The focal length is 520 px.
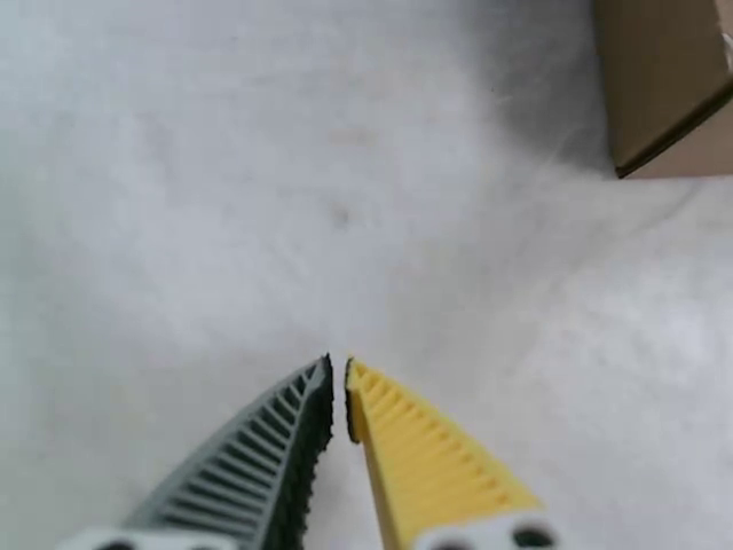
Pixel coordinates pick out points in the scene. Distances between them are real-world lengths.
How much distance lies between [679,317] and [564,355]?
1.39 inches

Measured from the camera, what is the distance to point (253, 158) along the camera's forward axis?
0.530 ft

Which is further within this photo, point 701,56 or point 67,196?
point 67,196

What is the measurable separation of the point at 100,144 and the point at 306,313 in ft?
0.28

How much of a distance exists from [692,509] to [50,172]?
21.3 cm

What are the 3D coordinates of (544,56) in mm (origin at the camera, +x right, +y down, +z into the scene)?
(55, -69, 163)

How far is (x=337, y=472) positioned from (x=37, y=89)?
0.15m

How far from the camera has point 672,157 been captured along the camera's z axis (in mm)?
139

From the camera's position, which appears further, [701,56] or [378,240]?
[378,240]

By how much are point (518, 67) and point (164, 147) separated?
0.375ft

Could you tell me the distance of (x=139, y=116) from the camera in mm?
165

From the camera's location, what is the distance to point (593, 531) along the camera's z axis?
0.14m

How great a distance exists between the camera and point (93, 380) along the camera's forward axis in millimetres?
152

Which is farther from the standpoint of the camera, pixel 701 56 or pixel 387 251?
pixel 387 251

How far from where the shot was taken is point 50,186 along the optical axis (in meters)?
0.16

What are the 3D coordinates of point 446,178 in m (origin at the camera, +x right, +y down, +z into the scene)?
(0.024, -0.030, 0.158)

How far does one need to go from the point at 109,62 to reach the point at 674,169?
0.18m

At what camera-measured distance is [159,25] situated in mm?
170

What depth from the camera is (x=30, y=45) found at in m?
0.17

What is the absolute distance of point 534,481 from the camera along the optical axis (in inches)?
5.67

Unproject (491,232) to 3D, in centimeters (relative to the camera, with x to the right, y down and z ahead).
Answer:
(3.7, -1.3, 15.5)
